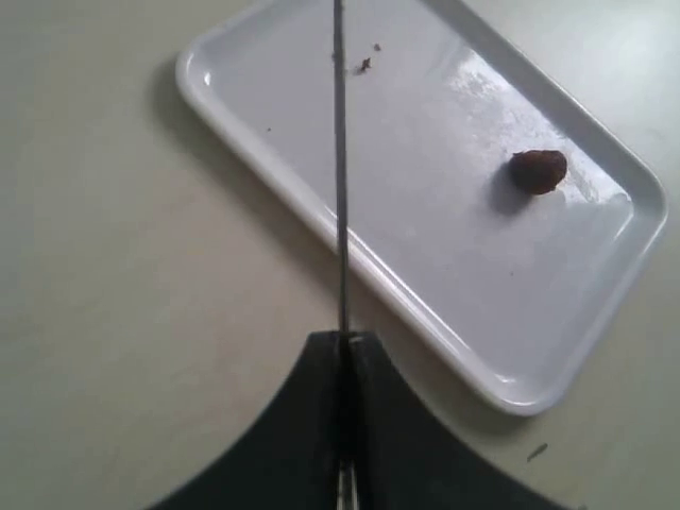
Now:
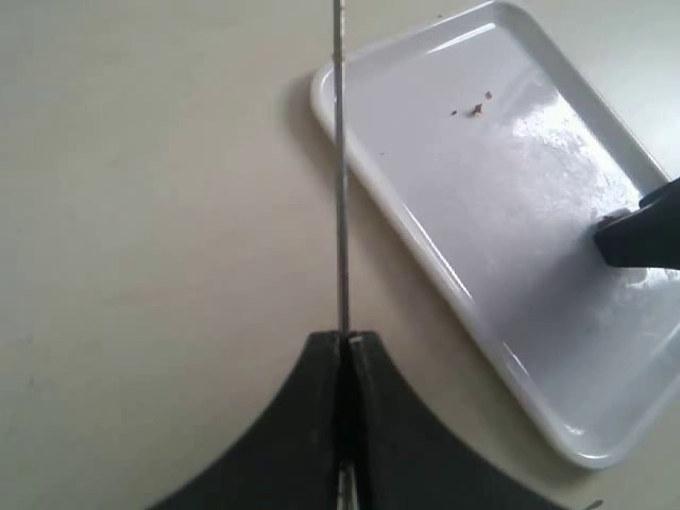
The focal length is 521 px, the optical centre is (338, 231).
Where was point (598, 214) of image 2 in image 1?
[508, 152]
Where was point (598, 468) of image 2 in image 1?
[535, 413]
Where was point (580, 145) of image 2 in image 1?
[482, 83]
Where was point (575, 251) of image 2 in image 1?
[488, 195]
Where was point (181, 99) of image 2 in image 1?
[29, 109]
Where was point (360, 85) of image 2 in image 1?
[234, 59]
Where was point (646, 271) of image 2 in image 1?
[565, 200]
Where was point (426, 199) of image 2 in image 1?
[323, 170]
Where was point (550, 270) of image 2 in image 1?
[465, 220]
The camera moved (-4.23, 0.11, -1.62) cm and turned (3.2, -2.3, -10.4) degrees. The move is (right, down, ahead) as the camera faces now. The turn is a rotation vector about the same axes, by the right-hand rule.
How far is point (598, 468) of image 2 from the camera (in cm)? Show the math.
Match in image 1: (535, 413)
Lens distortion: small
Without the rotation = (535, 413) rotated by (-3.2, 2.3, 10.4) degrees = (524, 485)
Disparity in x = 524 - 598 = -74 px
Pixels from centre = 524 - 338 = 186 px
Depth = (focal length * move right - pixels from centre * move ahead) / disparity = (521 * (-4.23) - 186 * (-1.62)) / (-74) = (-2203.83 - (-301.32)) / (-74) = -1902.51 / (-74) = 25.7 cm
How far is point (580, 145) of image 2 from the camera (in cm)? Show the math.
Match in image 1: (482, 83)
Lens distortion: small
Without the rotation = (482, 83) rotated by (-3.2, 2.3, 10.4) degrees = (525, 142)
Disparity in x = 525 - 580 = -55 px
Pixels from centre = 525 - 338 = 187 px
Depth = (focal length * move right - pixels from centre * move ahead) / disparity = (521 * (-4.23) - 187 * (-1.62)) / (-55) = (-2203.83 - (-302.94)) / (-55) = -1900.89 / (-55) = 34.6 cm
